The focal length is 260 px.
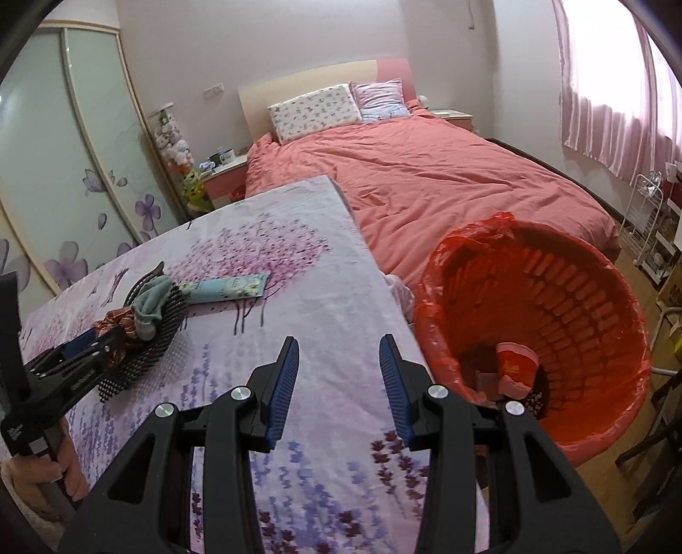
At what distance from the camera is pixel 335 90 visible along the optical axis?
1.64 m

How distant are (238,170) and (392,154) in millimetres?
1143

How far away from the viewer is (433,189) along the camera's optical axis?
0.85 metres

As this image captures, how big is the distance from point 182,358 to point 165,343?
0.89 inches

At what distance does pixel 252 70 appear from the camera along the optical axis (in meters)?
1.49

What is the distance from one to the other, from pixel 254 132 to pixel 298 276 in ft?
6.55

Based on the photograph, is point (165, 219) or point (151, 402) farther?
point (165, 219)

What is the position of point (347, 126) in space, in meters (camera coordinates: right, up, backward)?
(0.041, 1.104, -1.699)

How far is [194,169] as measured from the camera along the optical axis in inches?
69.54

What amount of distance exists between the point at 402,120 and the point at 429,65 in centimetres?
89.5

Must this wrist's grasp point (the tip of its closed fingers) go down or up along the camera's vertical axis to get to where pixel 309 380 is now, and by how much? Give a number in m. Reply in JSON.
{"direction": "down", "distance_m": 0.038}

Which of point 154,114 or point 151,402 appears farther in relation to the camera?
point 154,114

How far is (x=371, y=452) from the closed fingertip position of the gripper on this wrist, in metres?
0.07

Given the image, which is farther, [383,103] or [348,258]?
[383,103]

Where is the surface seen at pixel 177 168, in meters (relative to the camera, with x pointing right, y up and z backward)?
(-1.335, 0.881, -1.701)

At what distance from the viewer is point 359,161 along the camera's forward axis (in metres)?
1.17

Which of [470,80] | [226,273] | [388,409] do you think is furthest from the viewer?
[470,80]

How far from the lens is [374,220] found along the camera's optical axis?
0.73 m

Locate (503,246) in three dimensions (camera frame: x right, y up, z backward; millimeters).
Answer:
(191, 37, -267)

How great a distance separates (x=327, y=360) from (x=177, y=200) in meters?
2.39

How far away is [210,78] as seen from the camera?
1.43 metres

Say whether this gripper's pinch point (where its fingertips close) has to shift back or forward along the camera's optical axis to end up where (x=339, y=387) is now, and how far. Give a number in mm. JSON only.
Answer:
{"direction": "forward", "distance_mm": 42}

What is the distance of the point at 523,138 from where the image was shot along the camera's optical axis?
190.4cm

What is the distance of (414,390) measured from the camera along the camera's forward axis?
80 millimetres

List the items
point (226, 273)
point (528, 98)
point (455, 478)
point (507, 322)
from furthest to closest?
1. point (528, 98)
2. point (507, 322)
3. point (226, 273)
4. point (455, 478)

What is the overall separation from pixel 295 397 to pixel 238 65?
2281 millimetres

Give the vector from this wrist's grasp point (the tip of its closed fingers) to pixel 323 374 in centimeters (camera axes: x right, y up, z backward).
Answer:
(-1.4, -3.3, -5.2)
